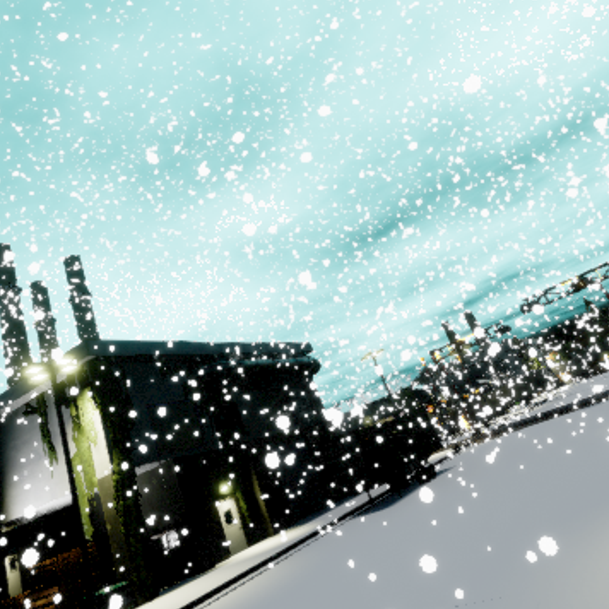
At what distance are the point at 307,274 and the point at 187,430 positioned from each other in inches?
997

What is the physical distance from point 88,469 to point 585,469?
19.4 metres

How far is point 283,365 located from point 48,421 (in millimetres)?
15657

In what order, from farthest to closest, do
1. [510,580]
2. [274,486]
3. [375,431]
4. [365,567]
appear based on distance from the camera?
[274,486] → [375,431] → [365,567] → [510,580]

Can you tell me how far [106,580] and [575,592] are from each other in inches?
1044

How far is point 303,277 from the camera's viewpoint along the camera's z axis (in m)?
6.41

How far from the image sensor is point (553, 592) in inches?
392

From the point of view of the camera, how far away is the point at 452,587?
12.1 metres

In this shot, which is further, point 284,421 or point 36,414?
point 36,414

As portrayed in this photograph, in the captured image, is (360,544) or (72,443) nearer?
(360,544)

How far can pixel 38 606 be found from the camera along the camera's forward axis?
74.3 feet

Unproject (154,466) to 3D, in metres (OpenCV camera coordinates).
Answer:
(-7.70, 7.82, 28.01)

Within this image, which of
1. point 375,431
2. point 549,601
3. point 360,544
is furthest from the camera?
point 375,431

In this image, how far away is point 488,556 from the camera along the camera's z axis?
13.5 metres

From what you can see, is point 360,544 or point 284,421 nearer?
point 284,421

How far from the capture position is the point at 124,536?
23.3 metres

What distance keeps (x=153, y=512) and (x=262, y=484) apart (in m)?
6.52

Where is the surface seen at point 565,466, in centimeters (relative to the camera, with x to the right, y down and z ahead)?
(889, 540, 2235)

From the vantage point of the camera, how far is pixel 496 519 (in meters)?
17.2

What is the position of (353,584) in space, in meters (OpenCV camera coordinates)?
(0.97, 6.74, 15.28)

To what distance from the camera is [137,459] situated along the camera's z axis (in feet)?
85.4

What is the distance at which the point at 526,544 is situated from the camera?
13.4 m

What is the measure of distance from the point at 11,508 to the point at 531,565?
25.4 m
